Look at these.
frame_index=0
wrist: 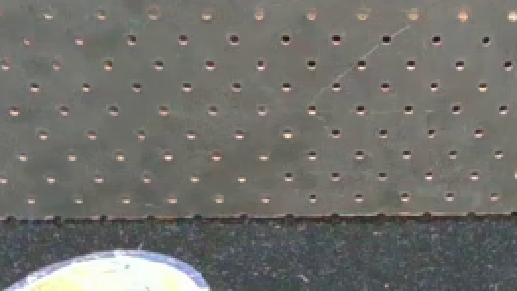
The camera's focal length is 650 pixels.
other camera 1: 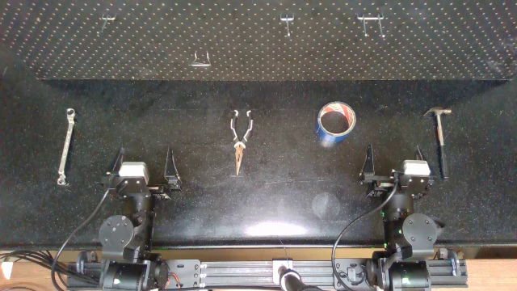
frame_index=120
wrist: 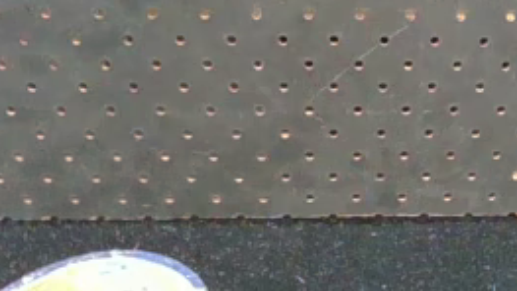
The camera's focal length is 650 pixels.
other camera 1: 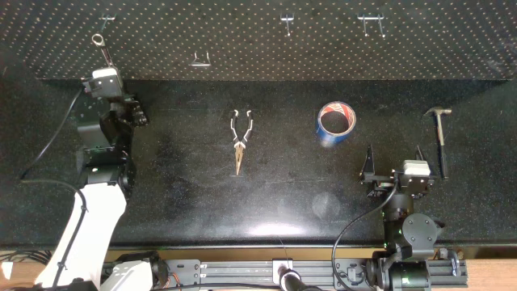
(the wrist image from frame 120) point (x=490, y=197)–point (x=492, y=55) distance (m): 0.083
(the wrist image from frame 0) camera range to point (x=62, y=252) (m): 0.359
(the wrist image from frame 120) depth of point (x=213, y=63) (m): 0.334
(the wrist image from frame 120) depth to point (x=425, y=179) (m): 0.348
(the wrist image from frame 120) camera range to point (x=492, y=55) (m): 0.316
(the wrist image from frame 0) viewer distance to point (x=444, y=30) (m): 0.314
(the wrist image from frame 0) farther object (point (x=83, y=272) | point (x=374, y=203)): point (x=374, y=203)
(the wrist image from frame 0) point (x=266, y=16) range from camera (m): 0.322
